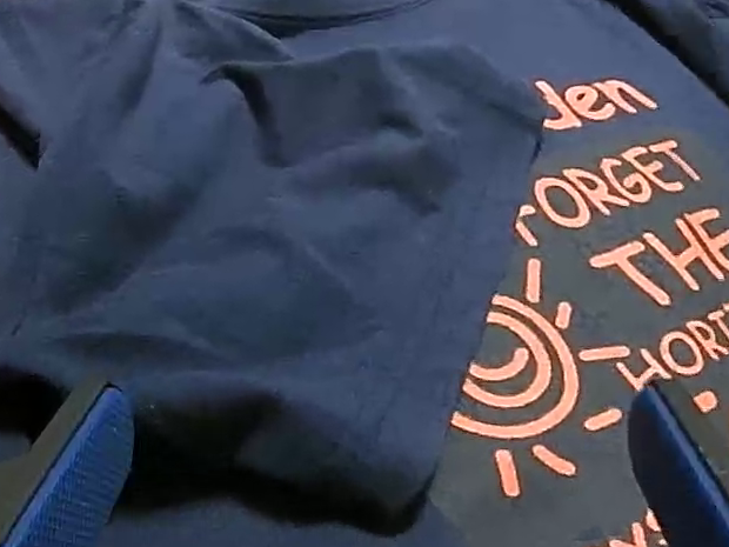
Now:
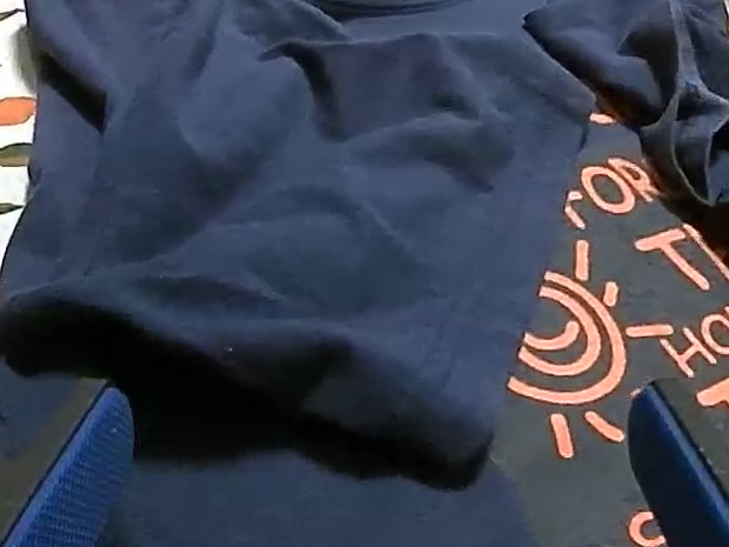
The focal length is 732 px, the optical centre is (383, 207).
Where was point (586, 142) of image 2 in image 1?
[539, 153]
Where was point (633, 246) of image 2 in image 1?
[588, 263]
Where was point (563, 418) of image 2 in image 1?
[509, 454]
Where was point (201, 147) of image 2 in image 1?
[132, 186]
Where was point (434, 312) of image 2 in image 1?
[371, 349]
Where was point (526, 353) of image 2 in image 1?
[471, 385]
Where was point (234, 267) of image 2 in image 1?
[159, 316]
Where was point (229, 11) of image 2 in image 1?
[169, 34]
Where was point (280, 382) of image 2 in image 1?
[206, 435]
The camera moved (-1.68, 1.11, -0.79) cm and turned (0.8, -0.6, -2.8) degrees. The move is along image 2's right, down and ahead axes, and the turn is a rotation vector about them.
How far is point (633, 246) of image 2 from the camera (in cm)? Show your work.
Match in image 1: (588, 263)
Lens distortion: too large to triangulate
Depth by eye ~ 23.5 cm
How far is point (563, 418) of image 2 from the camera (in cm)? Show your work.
Match in image 1: (509, 454)
Lens distortion: too large to triangulate
Depth by eye ~ 18.3 cm
